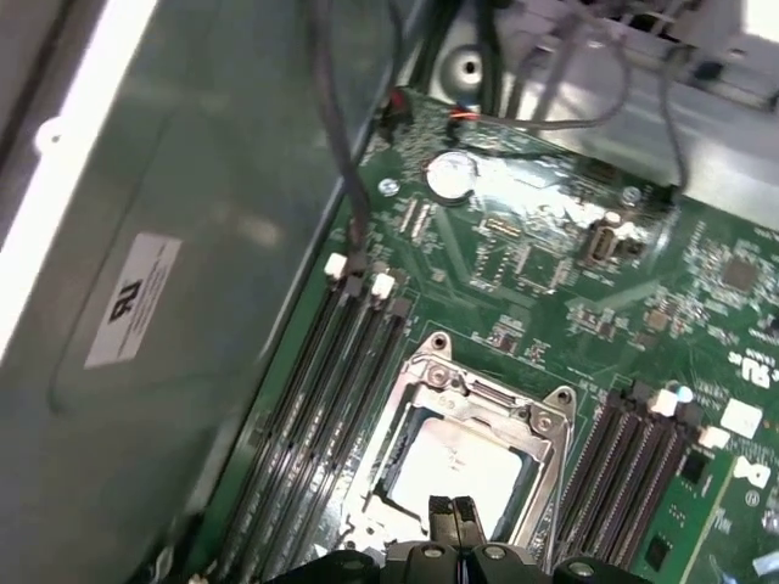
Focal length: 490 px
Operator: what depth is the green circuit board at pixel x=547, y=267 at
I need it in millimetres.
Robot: The camera is 200 mm from the green circuit board at pixel x=547, y=267.
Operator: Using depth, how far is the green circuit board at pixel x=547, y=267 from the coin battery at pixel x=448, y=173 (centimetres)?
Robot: approx 5.6 cm
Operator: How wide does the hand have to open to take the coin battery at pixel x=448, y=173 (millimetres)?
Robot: Roughly 21 mm.
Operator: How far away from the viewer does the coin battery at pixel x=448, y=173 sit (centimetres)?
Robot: Close to 20.0 cm.
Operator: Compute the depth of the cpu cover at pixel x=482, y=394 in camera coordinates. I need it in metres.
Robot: Looks like 0.195 m.
